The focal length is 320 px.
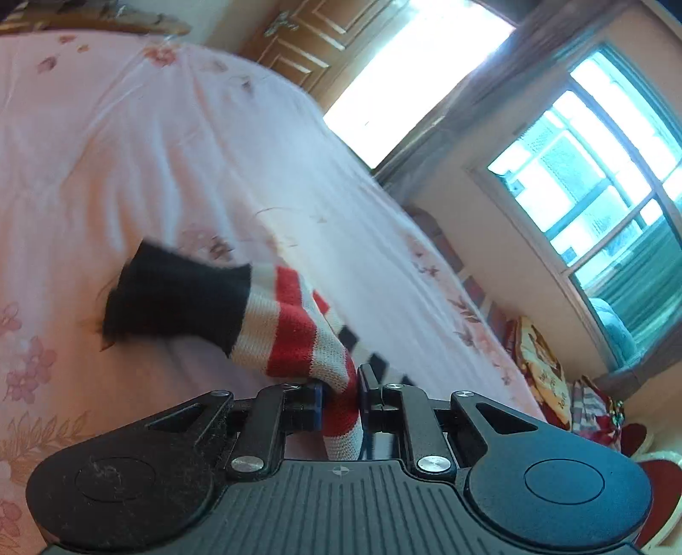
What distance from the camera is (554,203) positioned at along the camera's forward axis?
1.584 meters

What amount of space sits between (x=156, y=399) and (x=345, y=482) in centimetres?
9.5

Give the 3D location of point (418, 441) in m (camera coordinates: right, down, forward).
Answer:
(0.018, 0.035, 0.069)

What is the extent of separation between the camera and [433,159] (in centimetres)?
163.4

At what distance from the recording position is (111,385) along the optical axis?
0.100 m

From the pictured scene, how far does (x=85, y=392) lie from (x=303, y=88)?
89.63 inches

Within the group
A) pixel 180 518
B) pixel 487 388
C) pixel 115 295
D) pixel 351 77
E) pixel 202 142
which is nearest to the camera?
pixel 180 518

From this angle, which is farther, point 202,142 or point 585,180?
point 585,180

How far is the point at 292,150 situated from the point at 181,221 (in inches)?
8.86

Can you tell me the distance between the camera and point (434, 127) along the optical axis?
153.7 cm

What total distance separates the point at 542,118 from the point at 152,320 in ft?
6.897

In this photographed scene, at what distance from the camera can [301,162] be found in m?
0.354

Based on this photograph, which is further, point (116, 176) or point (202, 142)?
point (202, 142)

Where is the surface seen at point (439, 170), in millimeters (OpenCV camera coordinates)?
(569, -743, 1719)

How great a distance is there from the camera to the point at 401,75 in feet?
7.839

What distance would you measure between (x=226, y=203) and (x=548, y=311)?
1.866 m

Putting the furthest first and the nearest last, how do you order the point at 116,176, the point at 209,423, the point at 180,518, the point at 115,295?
the point at 116,176, the point at 115,295, the point at 209,423, the point at 180,518

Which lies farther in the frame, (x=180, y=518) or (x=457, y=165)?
(x=457, y=165)

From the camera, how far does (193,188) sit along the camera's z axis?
0.661 ft

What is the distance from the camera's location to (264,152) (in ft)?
1.005

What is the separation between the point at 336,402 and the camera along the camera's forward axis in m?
0.121

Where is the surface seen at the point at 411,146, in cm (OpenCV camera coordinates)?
(38.8, -84.5, 163.5)

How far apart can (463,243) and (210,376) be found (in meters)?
1.804
